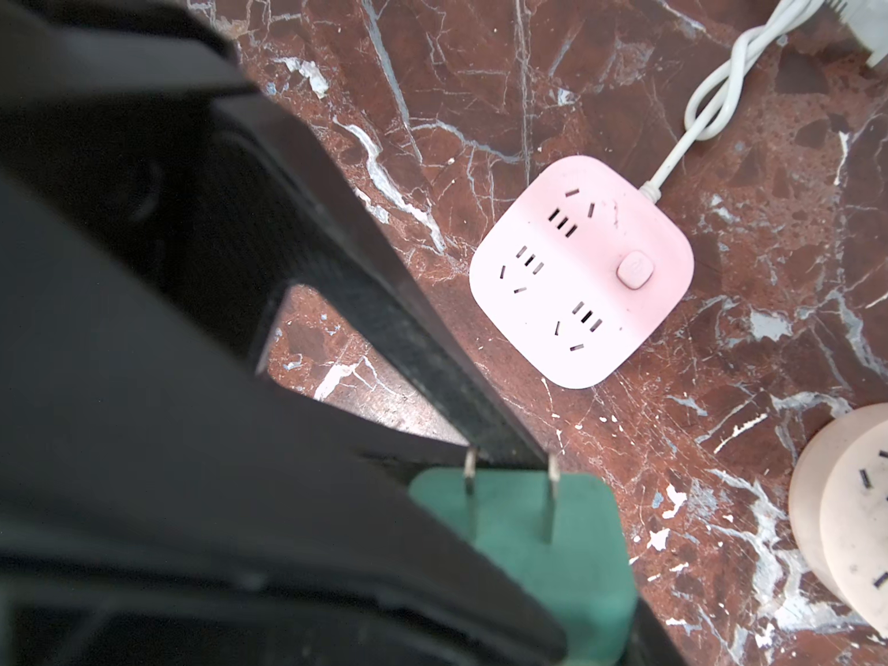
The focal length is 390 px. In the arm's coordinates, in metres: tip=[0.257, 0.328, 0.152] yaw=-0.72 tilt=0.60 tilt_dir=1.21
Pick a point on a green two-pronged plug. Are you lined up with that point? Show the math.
Green two-pronged plug: at (540, 520)
Where the gripper would land if lowered vertically: (552, 462)
Offset right in the picture ≈ 0.013 m (measured in the arm's xy plane; from this camera angle, the point appears left of the landing spot)
Offset up in the picture ≈ 0.020 m (measured in the arm's xy plane; from this camera angle, the point appears below the landing spot)
Picture right, in the arm's axes = (cos(yaw), sin(yaw)) = (cos(-0.72), sin(-0.72)) = (0.752, -0.659)
Picture up, in the arm's axes = (-sin(yaw), cos(yaw)) = (0.659, 0.752)
Move = offset right · picture right + offset up · picture up = 0.013 · (0.752, -0.659) + 0.020 · (0.659, 0.752) = (0.023, 0.006) m
Target = tip + move = (0.257, 0.328) + (0.023, 0.006) = (0.280, 0.334) m
Distance to move = √(0.023² + 0.006²) = 0.024 m
Lined up (within 0.02 m)? 0.024 ≥ 0.02, so no
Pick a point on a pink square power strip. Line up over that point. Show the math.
Pink square power strip: at (582, 261)
Where the gripper would land if lowered vertically: (552, 462)
Offset right in the picture ≈ 0.020 m
Offset up in the picture ≈ 0.104 m
Picture right, in the arm's axes = (cos(yaw), sin(yaw)) = (cos(-0.72), sin(-0.72)) = (0.752, -0.659)
Picture up, in the arm's axes = (-sin(yaw), cos(yaw)) = (0.659, 0.752)
Move = offset right · picture right + offset up · picture up = 0.020 · (0.752, -0.659) + 0.104 · (0.659, 0.752) = (0.084, 0.065) m
Target = tip + move = (0.257, 0.328) + (0.084, 0.065) = (0.341, 0.393) m
Distance to move = √(0.084² + 0.065²) = 0.106 m
Lined up before moving (within 0.02 m)? 0.106 ≥ 0.02, so no
